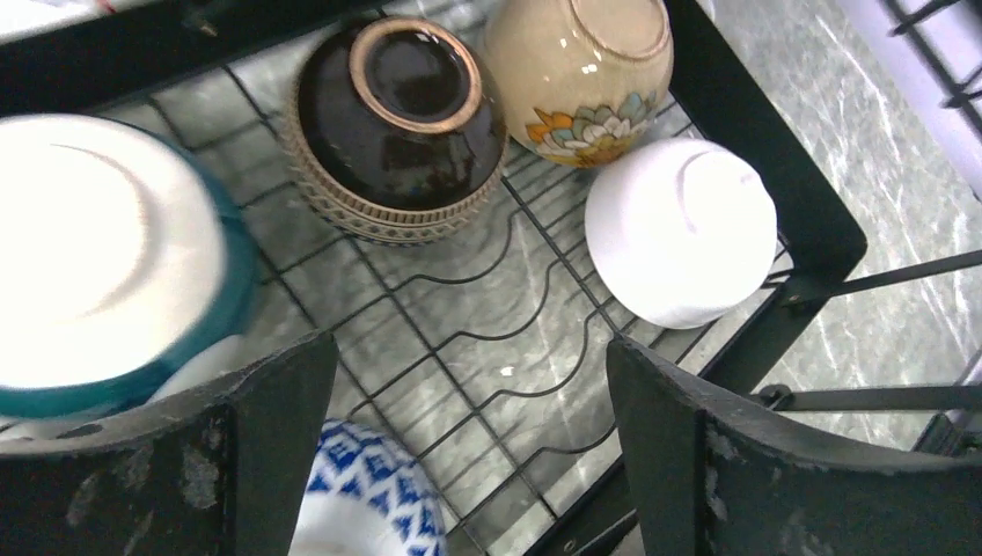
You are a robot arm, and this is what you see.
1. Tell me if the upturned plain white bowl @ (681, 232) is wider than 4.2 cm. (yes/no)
Yes.
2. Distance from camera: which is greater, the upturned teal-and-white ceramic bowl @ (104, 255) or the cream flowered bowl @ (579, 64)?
The cream flowered bowl.
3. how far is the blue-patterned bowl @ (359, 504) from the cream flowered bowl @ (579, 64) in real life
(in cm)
~21.7 cm.
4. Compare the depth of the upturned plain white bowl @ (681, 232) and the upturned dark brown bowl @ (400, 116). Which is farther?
The upturned plain white bowl.
